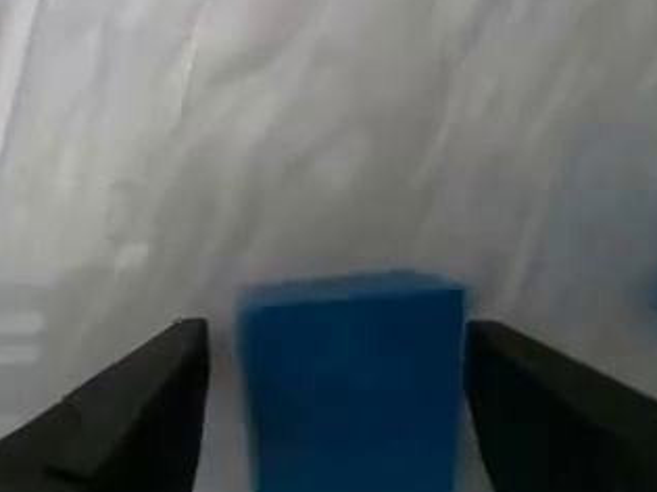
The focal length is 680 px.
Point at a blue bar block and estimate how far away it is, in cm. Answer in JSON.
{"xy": [353, 345], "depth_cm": 9.8}
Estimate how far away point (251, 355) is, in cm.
9.8
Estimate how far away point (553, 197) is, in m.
0.116
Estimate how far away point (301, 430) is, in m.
0.100
